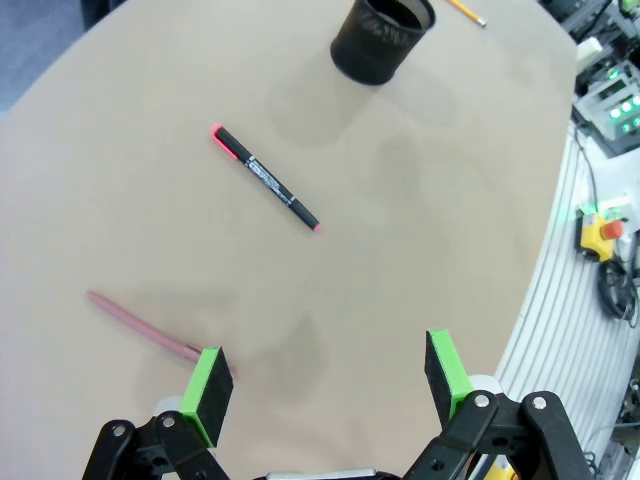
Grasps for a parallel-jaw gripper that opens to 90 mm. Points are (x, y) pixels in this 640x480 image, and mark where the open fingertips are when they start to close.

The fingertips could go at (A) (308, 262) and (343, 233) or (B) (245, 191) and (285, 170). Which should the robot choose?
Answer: B

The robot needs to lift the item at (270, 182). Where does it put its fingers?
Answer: [[253, 190], [277, 168]]

